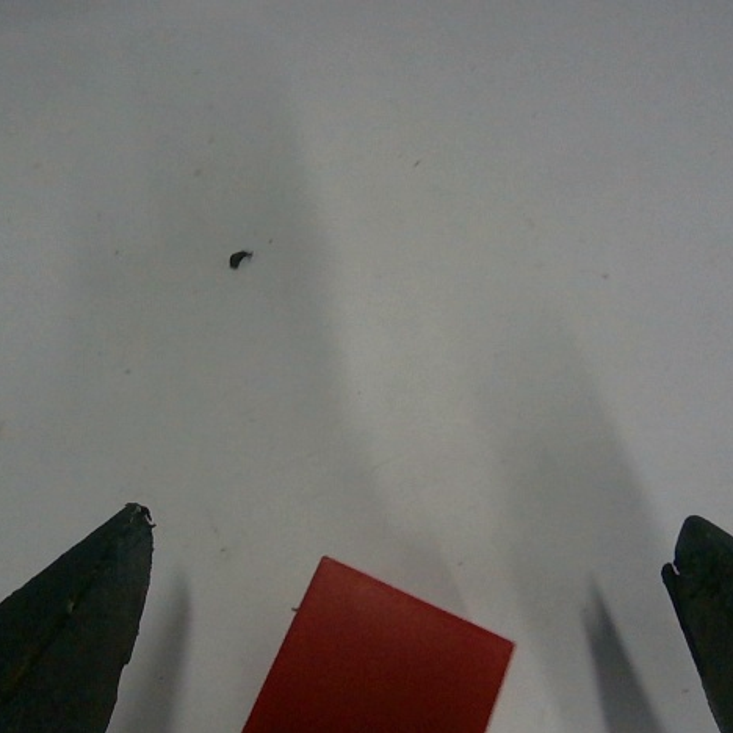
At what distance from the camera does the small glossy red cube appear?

0.09 meters

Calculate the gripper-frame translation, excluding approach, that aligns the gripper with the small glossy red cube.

Left by 0.01 meters, down by 0.01 meters

